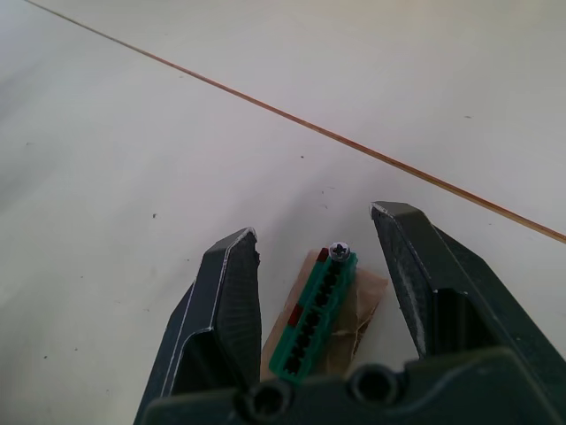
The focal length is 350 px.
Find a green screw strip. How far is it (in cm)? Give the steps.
Position in the image: (318, 306)
Opposite edges: (296, 303), (334, 320)
Size in the image = √((334 − 296)² + (320 − 303)²) = 42 px
Physical size ≈ 1.3 cm
Depth = focal length × physical size / size in the image = 350 × 1.3 / 42 = 10.8 cm
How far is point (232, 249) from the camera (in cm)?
8.8
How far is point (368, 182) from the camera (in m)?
0.151
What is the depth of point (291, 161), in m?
0.164
